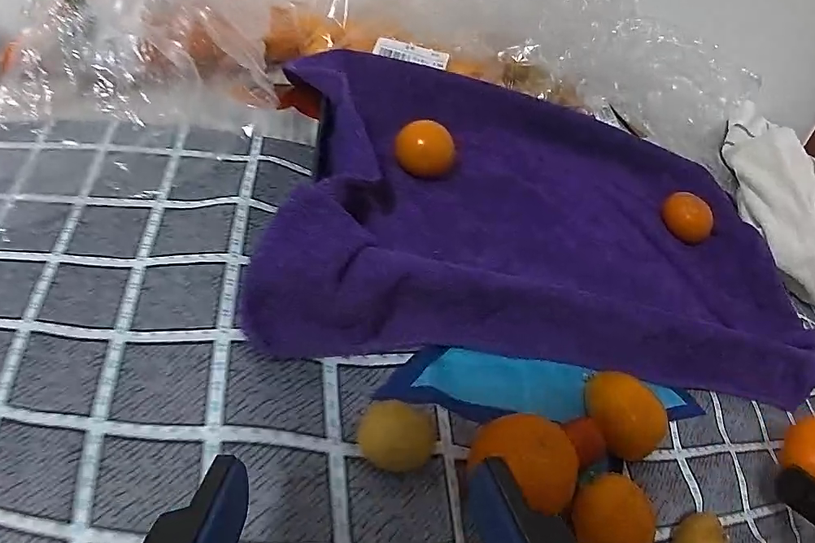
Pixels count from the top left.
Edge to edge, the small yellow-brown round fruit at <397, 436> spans 26mm.
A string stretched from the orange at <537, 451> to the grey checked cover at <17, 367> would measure 191mm.
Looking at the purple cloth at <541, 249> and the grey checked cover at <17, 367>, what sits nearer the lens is the grey checked cover.
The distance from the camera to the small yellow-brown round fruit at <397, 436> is 160mm.
